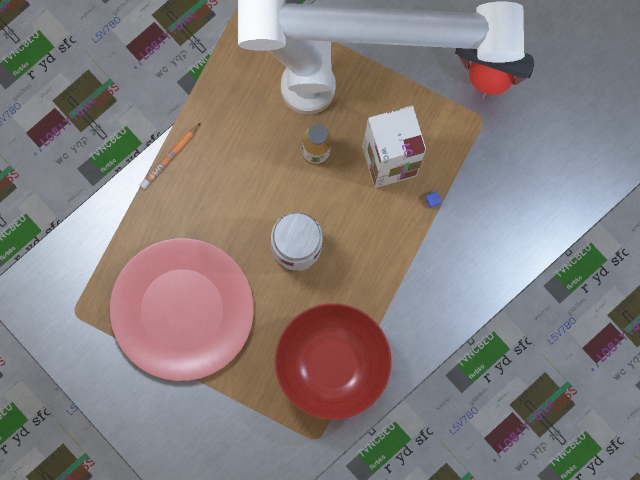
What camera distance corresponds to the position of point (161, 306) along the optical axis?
3.432 metres

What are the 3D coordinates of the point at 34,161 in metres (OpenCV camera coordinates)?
(-0.546, -0.150, 4.137)

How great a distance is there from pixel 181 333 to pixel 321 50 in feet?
1.653

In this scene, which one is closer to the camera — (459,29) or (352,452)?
(459,29)

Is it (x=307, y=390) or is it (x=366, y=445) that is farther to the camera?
(x=366, y=445)

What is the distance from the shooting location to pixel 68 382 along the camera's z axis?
3.415 metres

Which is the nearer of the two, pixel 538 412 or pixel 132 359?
pixel 132 359

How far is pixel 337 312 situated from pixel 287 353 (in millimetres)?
102

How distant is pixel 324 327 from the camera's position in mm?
3422

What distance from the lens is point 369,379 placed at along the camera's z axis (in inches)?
134.14

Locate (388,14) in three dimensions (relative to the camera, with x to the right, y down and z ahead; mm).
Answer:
(97, -320, 3071)

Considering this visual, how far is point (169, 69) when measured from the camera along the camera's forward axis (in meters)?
4.171

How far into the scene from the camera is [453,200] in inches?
136.76

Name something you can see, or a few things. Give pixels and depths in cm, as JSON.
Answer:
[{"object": "marker", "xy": [168, 157], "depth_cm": 346.3}, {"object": "bottle", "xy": [316, 145], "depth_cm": 336.1}]

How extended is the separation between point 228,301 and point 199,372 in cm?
12.2

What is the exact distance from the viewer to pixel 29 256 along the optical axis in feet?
11.303

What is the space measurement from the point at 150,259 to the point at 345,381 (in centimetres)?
36.5

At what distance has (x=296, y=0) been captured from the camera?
419.8 centimetres
